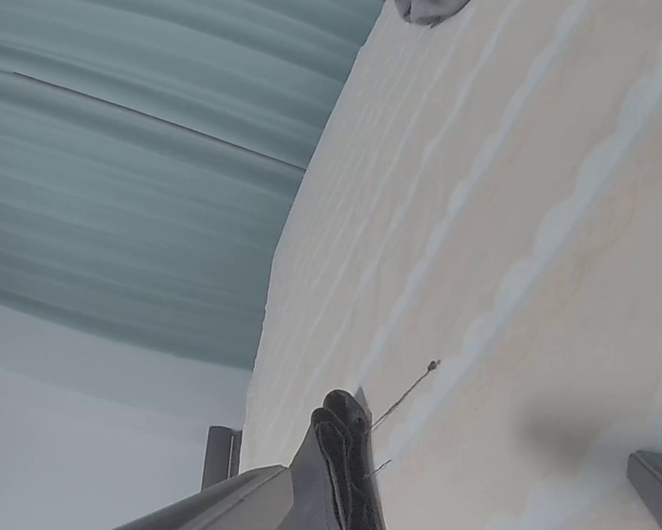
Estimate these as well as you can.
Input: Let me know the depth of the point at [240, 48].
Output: The depth is 1.397 meters.
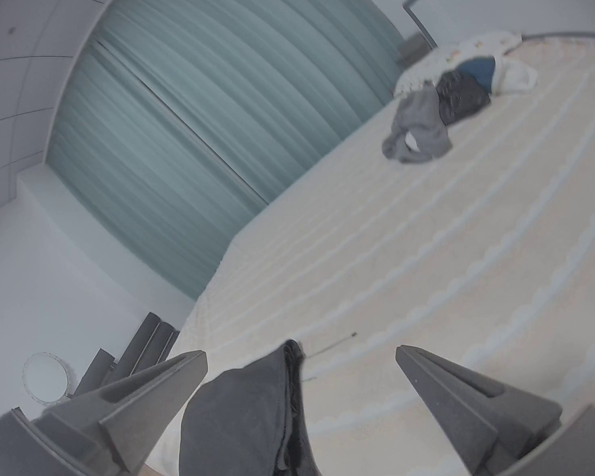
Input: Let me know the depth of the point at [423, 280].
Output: The depth is 0.235 meters.
